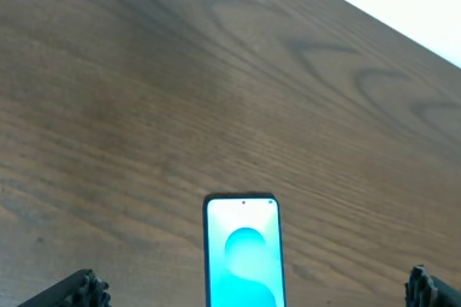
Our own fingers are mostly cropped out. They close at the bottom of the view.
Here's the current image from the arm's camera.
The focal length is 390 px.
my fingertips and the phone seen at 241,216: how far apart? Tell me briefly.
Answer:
I estimate 0.264 m.
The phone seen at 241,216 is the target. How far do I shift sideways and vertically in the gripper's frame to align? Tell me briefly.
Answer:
Go 0.017 m left and 0.133 m down.
